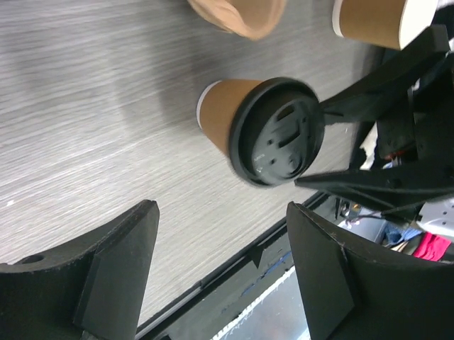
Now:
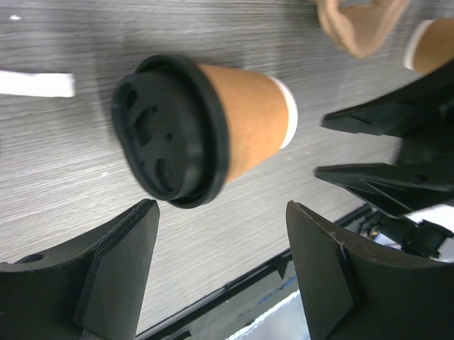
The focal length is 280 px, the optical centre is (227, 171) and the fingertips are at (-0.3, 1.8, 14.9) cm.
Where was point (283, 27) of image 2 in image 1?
[172, 21]
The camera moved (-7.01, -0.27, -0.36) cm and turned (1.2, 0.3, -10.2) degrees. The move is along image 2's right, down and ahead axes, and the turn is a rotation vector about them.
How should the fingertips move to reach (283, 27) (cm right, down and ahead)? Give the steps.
Match in image 1: (172, 21)
Lens distortion: small
Without the rotation = (172, 21) rotated by (-1.2, -0.3, 10.2) degrees = (198, 21)
Shift in x = 198 - 283 = -85 px
Pixels from centre = 198 - 227 = -29 px
Depth = (focal length × move right - pixels from centre × move ahead) / shift = (280 × (-7.01) - (-29) × (-0.36)) / (-85) = (-1962.8 - 10.44) / (-85) = -1973.24 / (-85) = 23.2 cm
Right of the camera ≈ 4.7 cm
Down from the camera ≈ -12.1 cm
Offset = (right, down, depth) - fingertips = (4.7, -12.1, 23.2) - (-0.3, 1.8, 14.9) = (5.0, -13.9, 8.3) cm
If I closed now, would that point be between the fingertips? no
